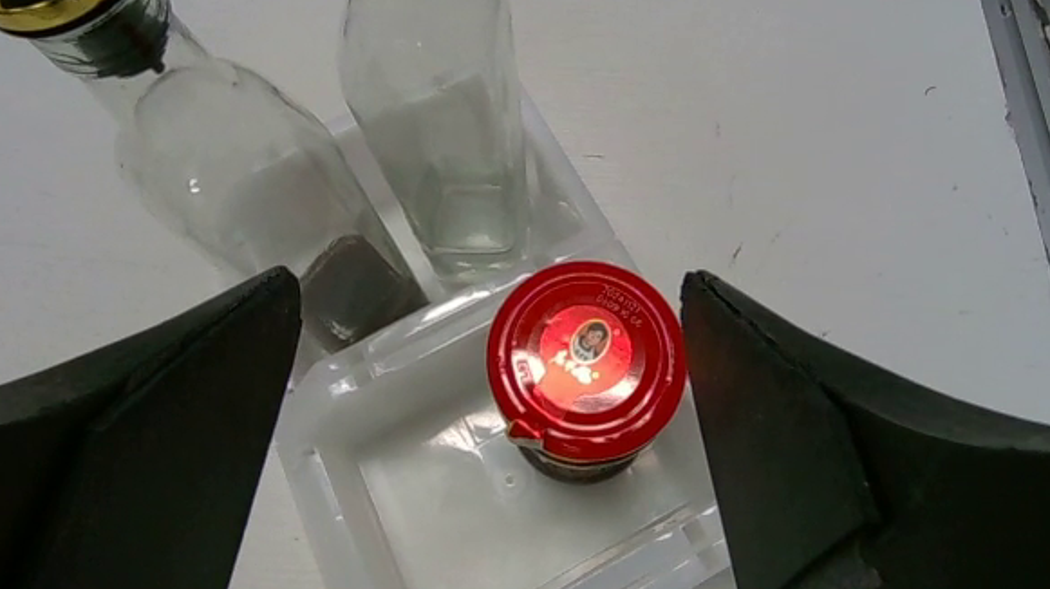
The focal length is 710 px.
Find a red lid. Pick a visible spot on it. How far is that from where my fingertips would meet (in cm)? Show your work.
Where the fingertips would meet: at (489, 286), depth ≈ 14.9 cm
Red lid: at (584, 349), depth ≈ 23.0 cm
Forward = object depth - fingertip depth = 23.0 - 14.9 = 8.1 cm
Right of the fingertips ≈ 2.8 cm
Down from the fingertips ≈ 3.0 cm
Straight-line distance = √(forward² + right² + down²) = √(8.1² + 2.8² + 3.0²) = 9.1 cm
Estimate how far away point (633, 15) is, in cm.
45.8
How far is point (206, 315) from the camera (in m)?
0.113
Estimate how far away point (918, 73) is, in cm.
42.9
